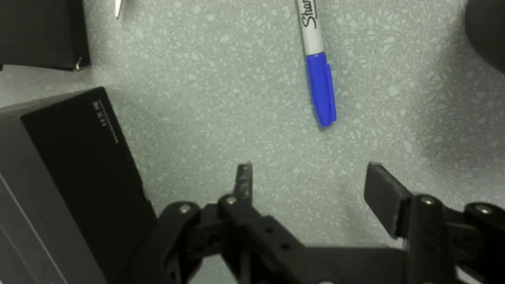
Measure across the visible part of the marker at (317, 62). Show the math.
Actual span ≈ 1.3 cm
Edge pixels: (306, 64), (326, 61)
Apparent span = √((326 − 306)² + (64 − 61)²) = 20 px
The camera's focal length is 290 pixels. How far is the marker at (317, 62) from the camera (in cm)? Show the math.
Depth = focal length × actual span ÷ apparent span = 290 × 1.3 ÷ 20 = 18.9 cm
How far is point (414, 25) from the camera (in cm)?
17.9
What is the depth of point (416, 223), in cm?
9.7
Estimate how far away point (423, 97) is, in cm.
19.8
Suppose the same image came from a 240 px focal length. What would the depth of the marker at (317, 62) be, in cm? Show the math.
Depth = focal length × actual span ÷ apparent span = 240 × 1.3 ÷ 20 = 15.6 cm
